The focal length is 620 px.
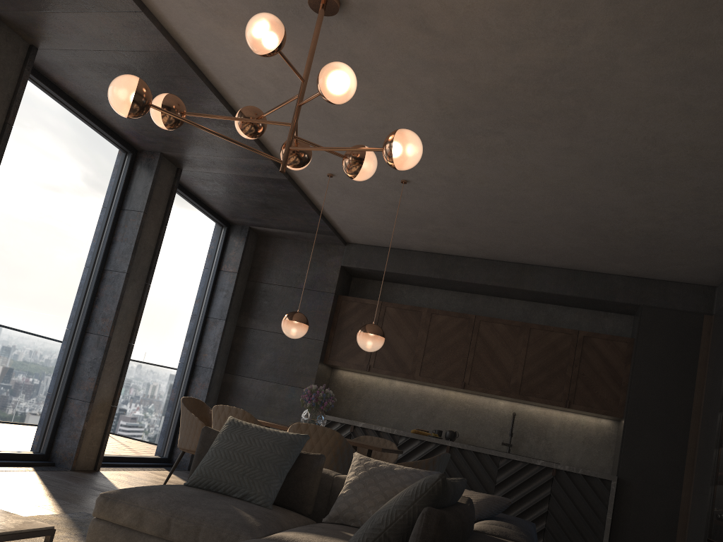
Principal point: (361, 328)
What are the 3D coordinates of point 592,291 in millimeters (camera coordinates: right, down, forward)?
(2490, -400, 6734)

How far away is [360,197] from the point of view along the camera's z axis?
6.07 meters

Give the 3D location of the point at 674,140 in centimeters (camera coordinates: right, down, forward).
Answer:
(199, -119, 396)

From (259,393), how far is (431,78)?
4646 mm

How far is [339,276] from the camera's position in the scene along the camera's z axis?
762 centimetres

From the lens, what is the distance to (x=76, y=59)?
4.48 metres

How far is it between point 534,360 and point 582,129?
3.30 metres

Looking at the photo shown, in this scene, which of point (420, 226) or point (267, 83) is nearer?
point (267, 83)

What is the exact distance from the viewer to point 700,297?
253 inches

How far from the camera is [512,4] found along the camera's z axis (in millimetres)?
3090

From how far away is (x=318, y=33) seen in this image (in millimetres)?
3313

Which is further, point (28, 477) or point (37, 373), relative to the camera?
point (37, 373)

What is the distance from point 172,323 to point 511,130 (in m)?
4.36

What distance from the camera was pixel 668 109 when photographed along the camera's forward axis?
3655 millimetres

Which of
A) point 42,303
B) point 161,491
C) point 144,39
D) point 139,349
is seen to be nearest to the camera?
point 161,491

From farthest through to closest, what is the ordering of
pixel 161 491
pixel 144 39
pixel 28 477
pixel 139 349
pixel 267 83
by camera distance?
1. pixel 139 349
2. pixel 28 477
3. pixel 267 83
4. pixel 144 39
5. pixel 161 491

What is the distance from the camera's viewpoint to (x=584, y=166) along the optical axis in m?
4.53

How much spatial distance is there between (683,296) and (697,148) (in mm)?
2869

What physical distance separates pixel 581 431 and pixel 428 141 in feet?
12.8

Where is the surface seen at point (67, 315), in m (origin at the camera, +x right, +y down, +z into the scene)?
(-2.59, -0.11, 5.49)

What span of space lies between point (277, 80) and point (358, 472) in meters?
2.69

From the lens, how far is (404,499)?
6.32ft

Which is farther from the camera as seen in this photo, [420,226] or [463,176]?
[420,226]
